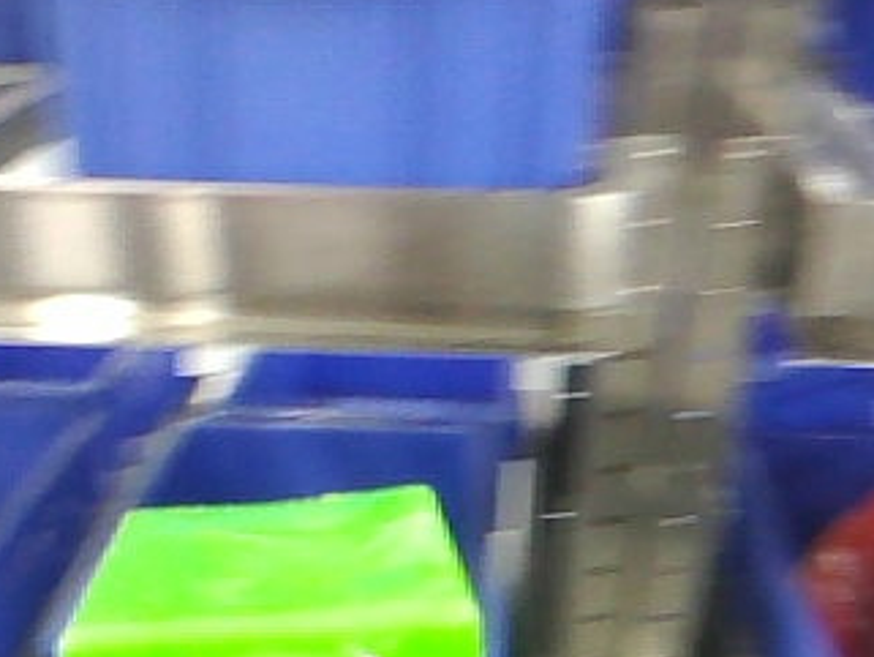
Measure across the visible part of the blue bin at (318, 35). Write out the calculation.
True span ≈ 34.5 cm
Opposite edges: (56, 30), (614, 42)
Apparent span = sqrt((614 - 56)^2 + (42 - 30)^2) = 558 px
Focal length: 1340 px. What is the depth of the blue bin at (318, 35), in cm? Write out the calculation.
Distance from the camera = focal length * true span / apparent span = 1340 * 34.5 / 558 = 82.8 cm
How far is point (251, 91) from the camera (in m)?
0.837
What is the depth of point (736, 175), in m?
0.823
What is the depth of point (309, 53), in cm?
81.8
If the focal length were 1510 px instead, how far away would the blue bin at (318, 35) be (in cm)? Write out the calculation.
Distance from the camera = focal length * true span / apparent span = 1510 * 34.5 / 558 = 93.4 cm
